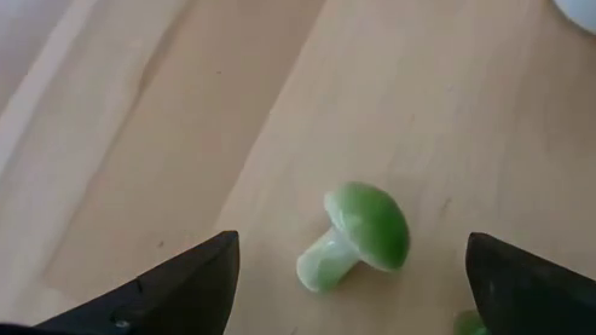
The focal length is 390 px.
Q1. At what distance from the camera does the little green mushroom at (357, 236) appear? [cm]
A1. About 11.1 cm

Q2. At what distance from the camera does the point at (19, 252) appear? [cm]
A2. About 14.1 cm

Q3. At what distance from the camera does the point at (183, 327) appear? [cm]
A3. About 7.3 cm

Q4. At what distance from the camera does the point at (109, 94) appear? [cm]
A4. About 15.2 cm

